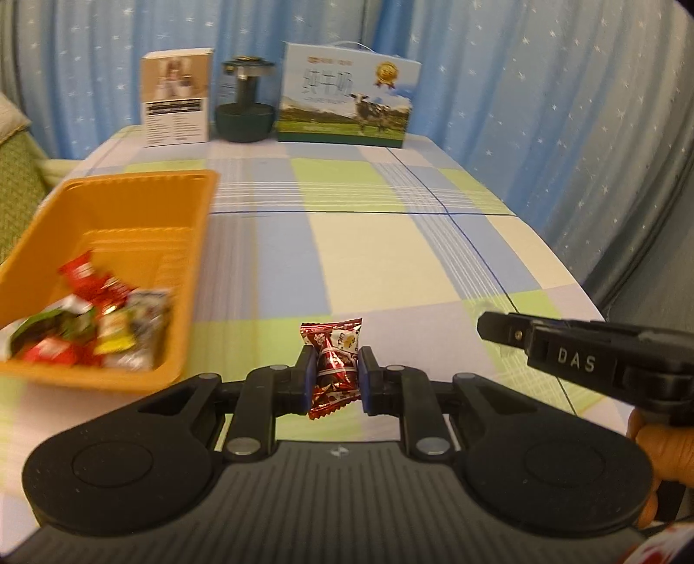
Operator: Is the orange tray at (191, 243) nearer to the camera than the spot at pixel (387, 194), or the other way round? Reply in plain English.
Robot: The orange tray at (191, 243).
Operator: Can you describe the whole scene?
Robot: A black gripper holds a small shiny packet above a surface covered with a pastel checked cloth. An open bin with more packets sits on the left, and a few items stand along the far edge. Patterned curtains hang behind everything.
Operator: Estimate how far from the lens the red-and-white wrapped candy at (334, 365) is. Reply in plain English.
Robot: 137 millimeters or so.
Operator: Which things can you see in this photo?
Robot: There is an orange bin, several wrapped packets, two boxes, a dark green lantern-like object, a checked cloth, curtains and a black gripper.
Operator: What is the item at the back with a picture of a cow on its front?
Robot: It is a printed carton with a handle, seemingly a milk box.
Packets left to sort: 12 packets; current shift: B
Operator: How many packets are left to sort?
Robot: 12 packets
